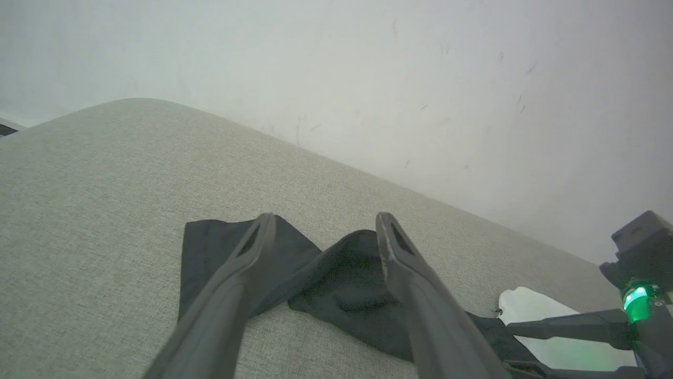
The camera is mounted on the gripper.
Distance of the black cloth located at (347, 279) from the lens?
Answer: 23 cm
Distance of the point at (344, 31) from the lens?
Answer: 48 cm
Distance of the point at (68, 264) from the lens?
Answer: 18 cm
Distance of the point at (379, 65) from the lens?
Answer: 50 cm
